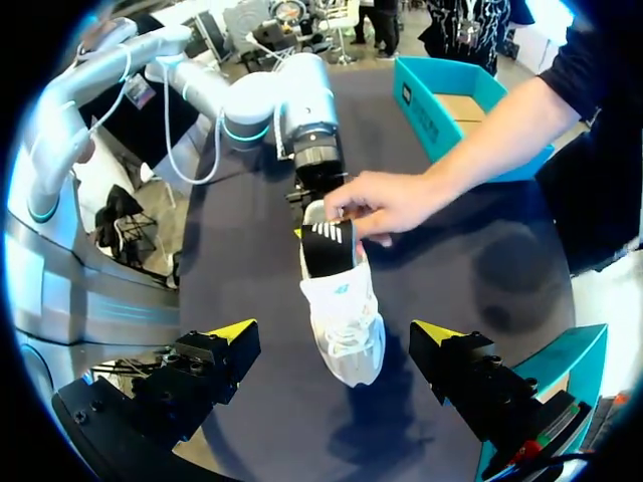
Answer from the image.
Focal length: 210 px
Say which is nearer to the lens: the spot at pixel (424,245) or the spot at pixel (445,200). Tell me briefly.
The spot at pixel (445,200) is closer.
How far away from the viewer does the spot at pixel (315,66) sit? Tell me briefly.
Maybe 290 millimeters.
Find the distance between the spot at pixel (302,418) and the spot at pixel (206,302). Tell me briefly.
They're about 313 millimeters apart.
Tell which is farther away: the spot at pixel (357,413) or the spot at pixel (206,302). Tell me briefly.
The spot at pixel (206,302), I'd say.
What's the depth to the spot at pixel (302,418)? Tell me briefly.
Its depth is about 296 millimeters.
What's the as-the-crow-flies distance from the spot at pixel (445,200) to the spot at pixel (424,245)? Tell me briefly.
It's about 156 millimeters.
the depth at the spot at pixel (496,247)? Tell me briefly.
Depth: 340 millimeters.
